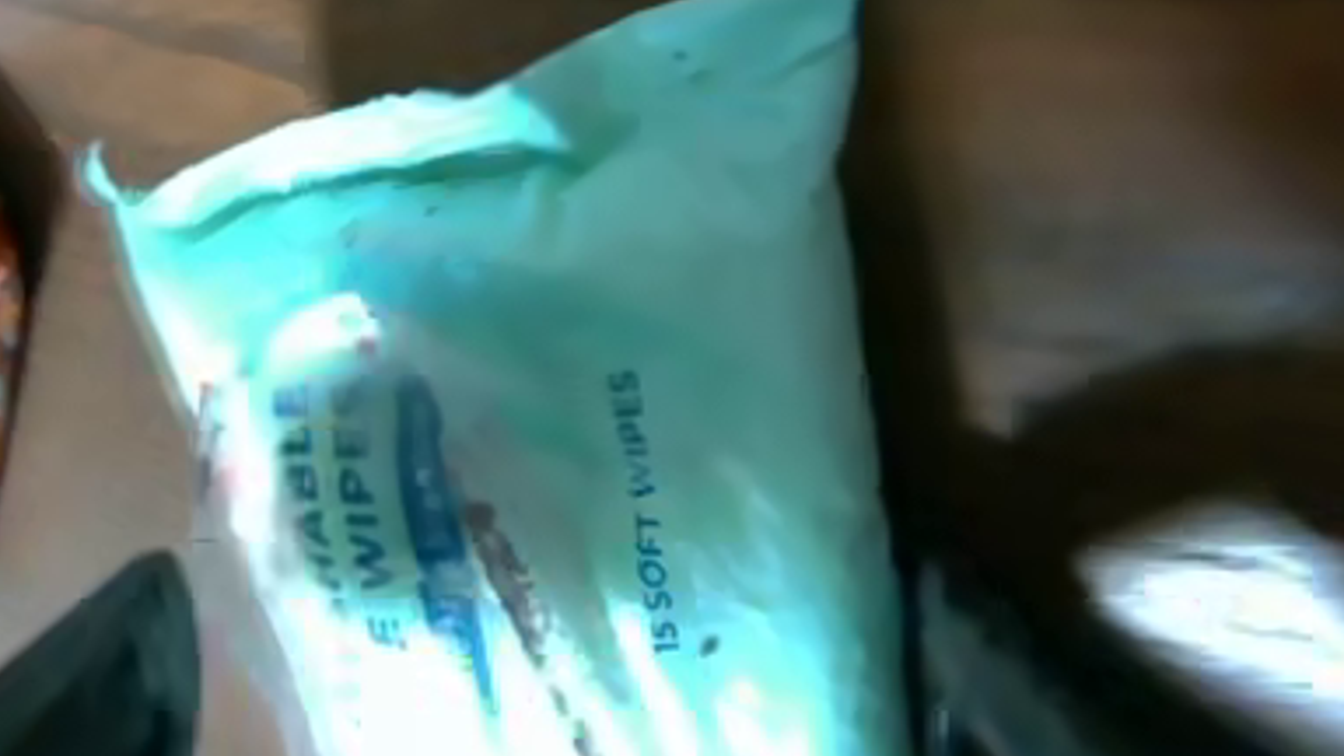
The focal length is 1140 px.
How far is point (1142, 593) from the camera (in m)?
0.081
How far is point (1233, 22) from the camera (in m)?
0.068
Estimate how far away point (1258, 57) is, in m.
0.067
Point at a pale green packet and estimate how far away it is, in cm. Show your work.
Pixel: (502, 288)
Opposite edges: (206, 449), (865, 403)
Size in pixels = √((865 − 206)² + (449 − 403)²) = 661 px
True size ≈ 5.2 cm
Depth = focal length × true size / size in pixels = 1140 × 5.2 / 661 = 9.0 cm
